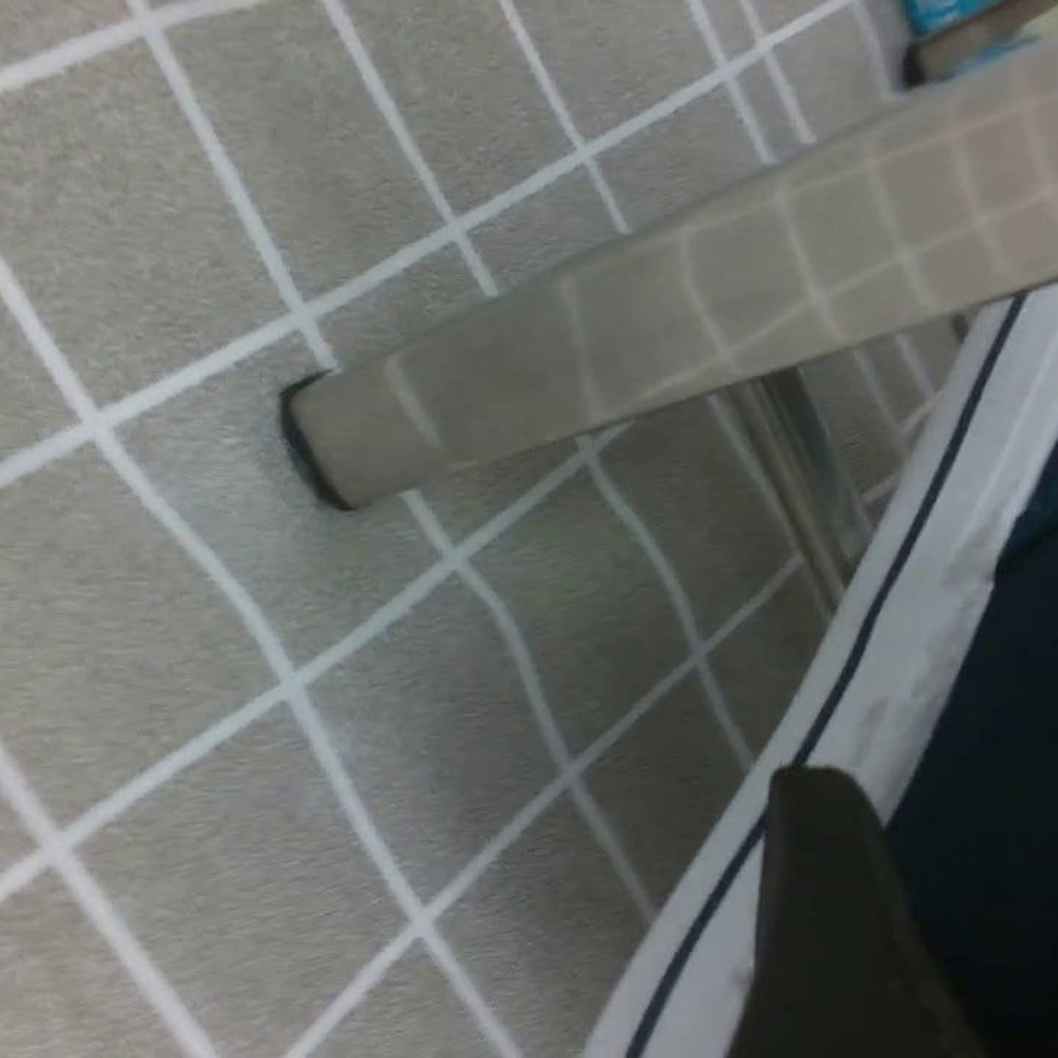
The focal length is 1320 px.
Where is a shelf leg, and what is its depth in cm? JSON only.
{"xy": [733, 294], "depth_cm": 13.9}
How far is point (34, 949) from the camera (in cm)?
17.7
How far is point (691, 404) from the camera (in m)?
0.274
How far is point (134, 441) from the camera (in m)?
0.195
